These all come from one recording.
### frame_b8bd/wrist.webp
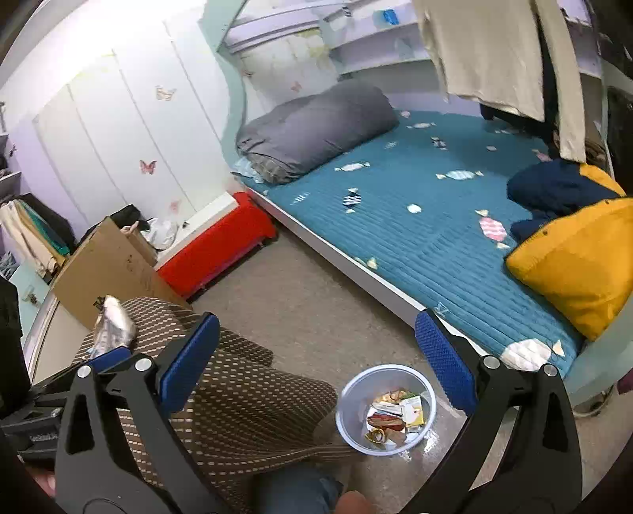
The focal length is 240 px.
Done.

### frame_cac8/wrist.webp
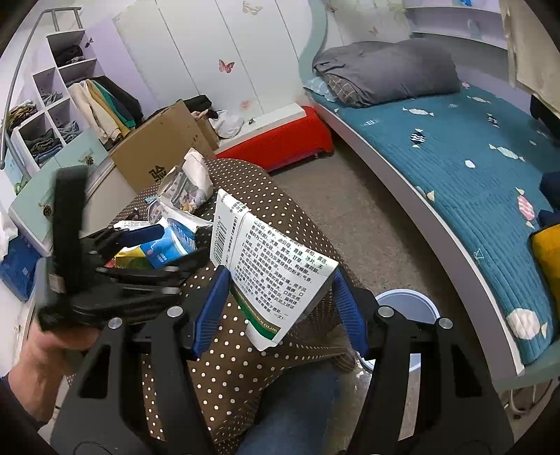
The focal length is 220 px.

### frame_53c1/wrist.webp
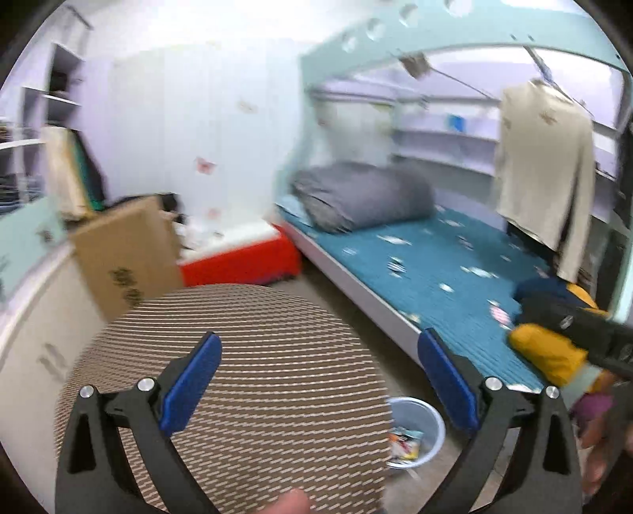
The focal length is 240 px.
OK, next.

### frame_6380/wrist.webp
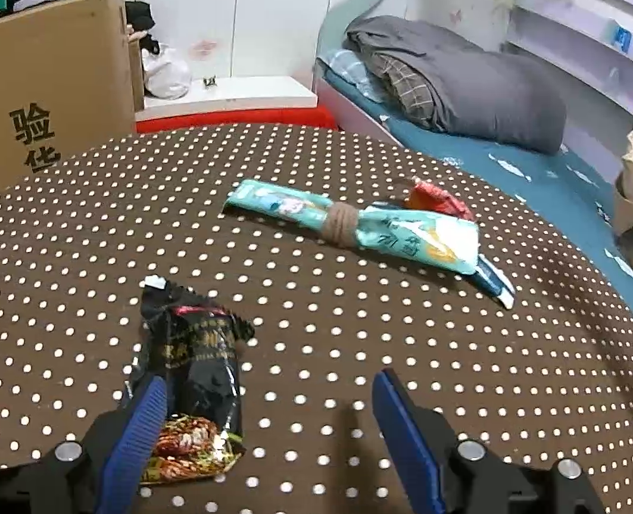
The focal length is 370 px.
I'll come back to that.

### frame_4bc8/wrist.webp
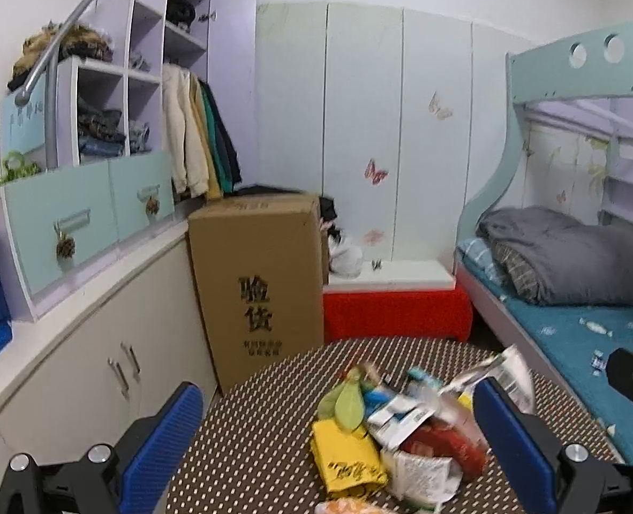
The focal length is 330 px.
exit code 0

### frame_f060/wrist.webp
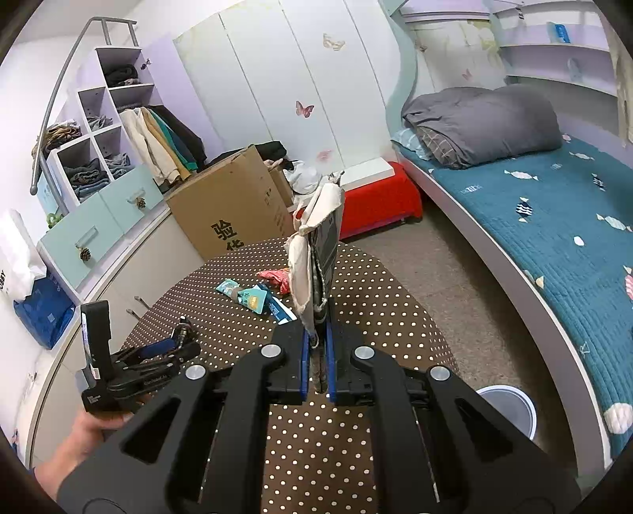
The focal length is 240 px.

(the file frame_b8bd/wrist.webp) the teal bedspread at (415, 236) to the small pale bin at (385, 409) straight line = 54.1 centimetres
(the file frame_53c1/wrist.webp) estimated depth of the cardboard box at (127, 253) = 81.9 centimetres
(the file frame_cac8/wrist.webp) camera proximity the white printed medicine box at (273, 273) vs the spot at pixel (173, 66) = the white printed medicine box at (273, 273)
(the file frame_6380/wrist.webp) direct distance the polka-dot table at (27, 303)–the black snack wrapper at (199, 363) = 10.3 centimetres
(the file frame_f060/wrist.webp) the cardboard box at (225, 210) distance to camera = 104.7 centimetres
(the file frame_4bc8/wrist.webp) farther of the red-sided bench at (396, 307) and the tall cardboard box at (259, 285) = the red-sided bench
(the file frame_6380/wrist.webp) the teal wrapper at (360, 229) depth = 19.6 centimetres
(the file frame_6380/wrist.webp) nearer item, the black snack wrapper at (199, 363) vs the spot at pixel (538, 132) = the black snack wrapper at (199, 363)
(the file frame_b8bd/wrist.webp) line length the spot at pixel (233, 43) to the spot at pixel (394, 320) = 191.9 centimetres
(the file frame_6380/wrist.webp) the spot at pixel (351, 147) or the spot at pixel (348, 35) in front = the spot at pixel (351, 147)
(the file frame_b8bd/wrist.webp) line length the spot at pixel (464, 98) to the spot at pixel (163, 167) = 168.9 centimetres
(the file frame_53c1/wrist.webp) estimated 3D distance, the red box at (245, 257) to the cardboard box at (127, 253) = 77.2 centimetres
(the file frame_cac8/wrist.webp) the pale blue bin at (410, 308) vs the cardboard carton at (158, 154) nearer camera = the pale blue bin
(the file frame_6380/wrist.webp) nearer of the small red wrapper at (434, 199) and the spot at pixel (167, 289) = the spot at pixel (167, 289)
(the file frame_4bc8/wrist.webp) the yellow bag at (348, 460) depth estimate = 28.0 centimetres
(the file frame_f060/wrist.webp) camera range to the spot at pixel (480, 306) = 85.4 centimetres
